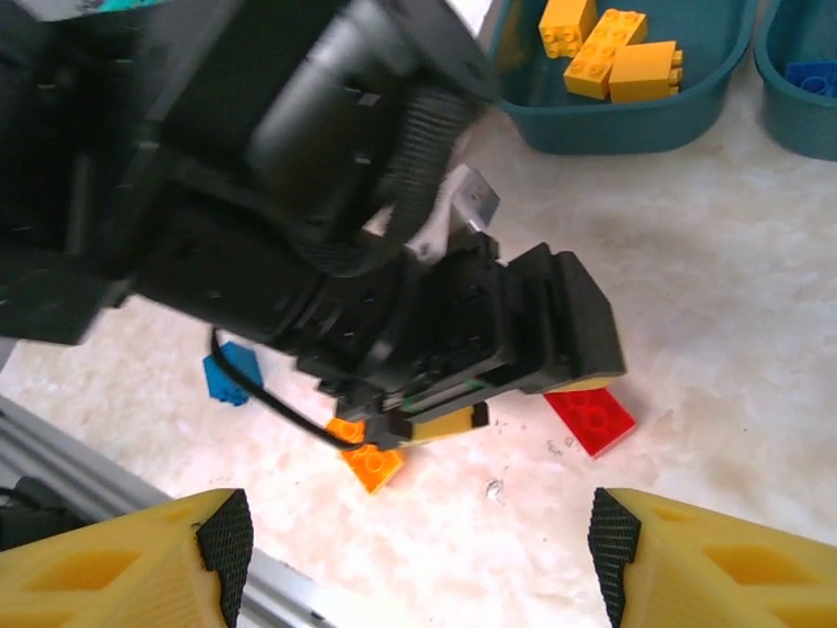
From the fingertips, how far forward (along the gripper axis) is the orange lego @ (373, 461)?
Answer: 20.2 centimeters
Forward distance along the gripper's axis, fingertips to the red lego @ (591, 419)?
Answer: 17.1 centimeters
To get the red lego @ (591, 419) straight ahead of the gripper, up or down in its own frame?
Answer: down
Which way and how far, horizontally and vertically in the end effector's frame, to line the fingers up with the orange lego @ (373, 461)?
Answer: left: 3.0 centimeters; down: 16.4 centimeters
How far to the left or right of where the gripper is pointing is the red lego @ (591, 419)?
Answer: right: 9.9 centimeters
